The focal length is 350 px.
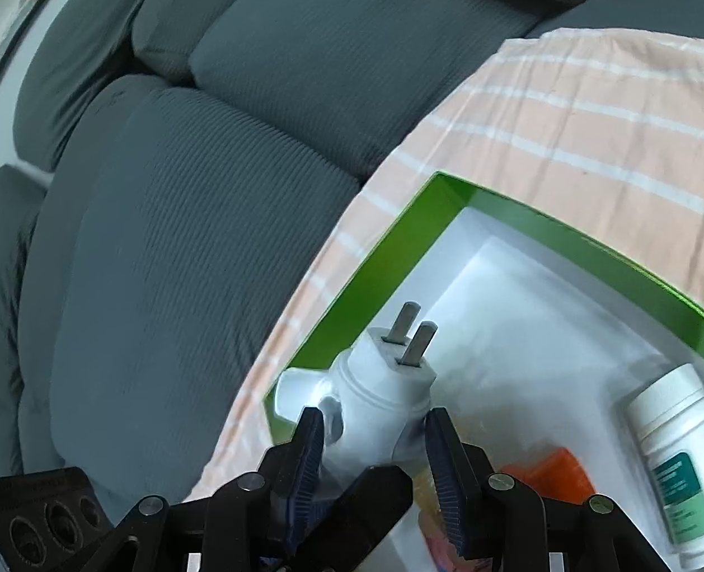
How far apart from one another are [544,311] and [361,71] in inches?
12.07

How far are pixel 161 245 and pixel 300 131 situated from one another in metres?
0.19

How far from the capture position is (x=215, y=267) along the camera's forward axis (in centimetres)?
33.7

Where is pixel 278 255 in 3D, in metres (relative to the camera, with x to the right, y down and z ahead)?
(-0.076, -0.032, 0.351)

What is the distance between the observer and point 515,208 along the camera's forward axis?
14.1cm

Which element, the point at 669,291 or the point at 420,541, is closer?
the point at 669,291

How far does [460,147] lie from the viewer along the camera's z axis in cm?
27.2

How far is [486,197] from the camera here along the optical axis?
0.525 feet

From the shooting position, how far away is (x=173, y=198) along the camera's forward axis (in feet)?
1.04

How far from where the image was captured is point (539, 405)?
144 mm

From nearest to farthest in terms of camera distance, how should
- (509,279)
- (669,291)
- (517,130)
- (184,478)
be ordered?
(669,291)
(509,279)
(517,130)
(184,478)

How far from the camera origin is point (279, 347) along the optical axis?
0.36 m

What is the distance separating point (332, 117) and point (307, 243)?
142 mm

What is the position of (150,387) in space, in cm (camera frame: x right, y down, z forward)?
(-24.6, 11.4, 35.5)

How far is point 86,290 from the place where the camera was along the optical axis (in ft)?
1.08

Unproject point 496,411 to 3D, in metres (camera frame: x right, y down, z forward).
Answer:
(0.076, 0.064, 0.161)

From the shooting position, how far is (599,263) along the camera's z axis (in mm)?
107

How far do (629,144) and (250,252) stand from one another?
336mm

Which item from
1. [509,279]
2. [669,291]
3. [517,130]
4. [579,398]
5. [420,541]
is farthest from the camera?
[517,130]

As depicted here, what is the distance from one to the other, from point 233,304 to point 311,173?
0.525ft

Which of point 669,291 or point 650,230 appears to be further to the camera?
point 650,230

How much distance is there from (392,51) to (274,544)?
16.08 inches

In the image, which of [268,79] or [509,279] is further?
[268,79]
